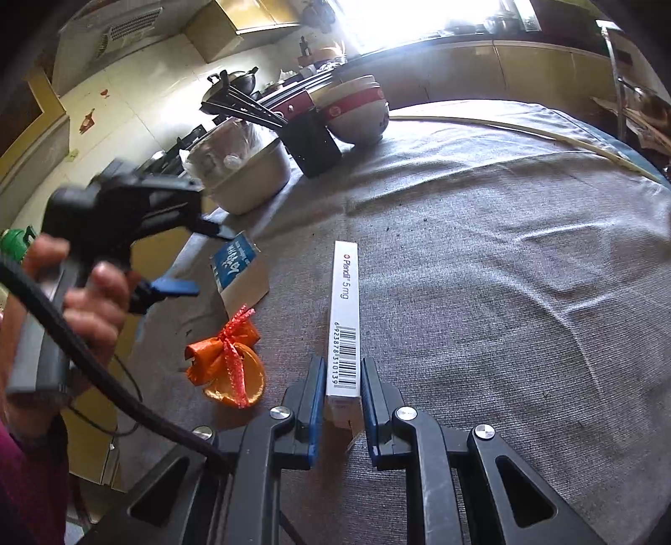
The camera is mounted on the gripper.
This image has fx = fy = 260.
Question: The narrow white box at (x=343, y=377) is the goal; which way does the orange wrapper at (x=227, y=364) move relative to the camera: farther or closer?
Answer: closer

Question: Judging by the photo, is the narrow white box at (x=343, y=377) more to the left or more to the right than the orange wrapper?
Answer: right

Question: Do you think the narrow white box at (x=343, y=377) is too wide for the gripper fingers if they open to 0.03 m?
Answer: no

